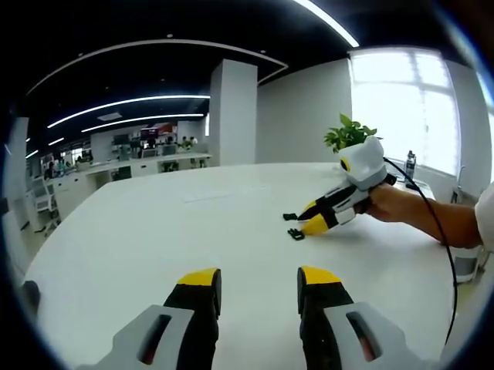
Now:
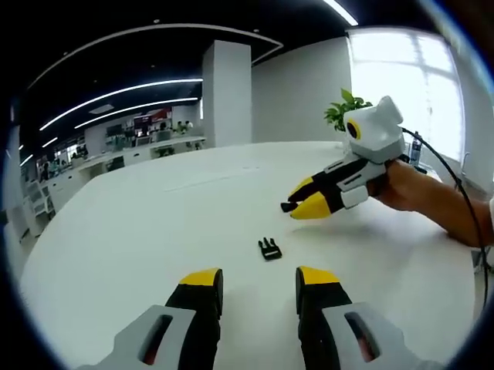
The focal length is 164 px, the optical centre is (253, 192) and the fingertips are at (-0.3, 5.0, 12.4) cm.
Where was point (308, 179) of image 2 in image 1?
[312, 203]
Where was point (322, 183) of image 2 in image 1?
[322, 205]
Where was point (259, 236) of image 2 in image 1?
[262, 247]
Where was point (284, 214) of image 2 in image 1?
[285, 223]
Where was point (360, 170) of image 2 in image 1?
[350, 195]
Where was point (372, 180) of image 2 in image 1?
[358, 203]
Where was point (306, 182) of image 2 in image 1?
[311, 205]
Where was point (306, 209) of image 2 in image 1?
[309, 226]
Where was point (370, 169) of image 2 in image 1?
[357, 195]
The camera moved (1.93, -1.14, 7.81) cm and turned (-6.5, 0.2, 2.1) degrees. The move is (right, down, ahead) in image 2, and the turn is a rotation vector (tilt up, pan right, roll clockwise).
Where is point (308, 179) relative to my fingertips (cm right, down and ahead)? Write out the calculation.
In image 1: (312, 203)
Lens distortion: small
Corrected for the turn = (312, 203) rotated by (6.5, -0.2, -2.1) degrees = (311, 182)
Disparity in x = 311 - 308 = 3 px, too small to triangulate
Depth ≈ 22.5 cm
Right of the camera ≈ 7.9 cm
Down from the camera ≈ -1.7 cm
From the fingertips = (right, down, depth) - fingertips = (7.9, -1.7, 22.5) - (-0.3, 5.0, 12.4) = (8.2, -6.7, 10.1) cm
Is that point where the fingertips would close? no
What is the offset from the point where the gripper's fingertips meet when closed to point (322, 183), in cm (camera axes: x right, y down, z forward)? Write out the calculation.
In image 1: (322, 205)
Lens distortion: small
Corrected for the turn = (322, 205) rotated by (6.5, -0.2, -2.1) degrees = (321, 184)
Disparity in x = 321 - 322 = -1 px, too small to triangulate
Depth ≈ 21.4 cm
Right of the camera ≈ 9.6 cm
Down from the camera ≈ -1.2 cm
From the fingertips = (right, down, depth) - fingertips = (9.6, -1.2, 21.4) - (-0.3, 5.0, 12.4) = (9.9, -6.2, 9.0) cm
Is that point where the fingertips would close? no
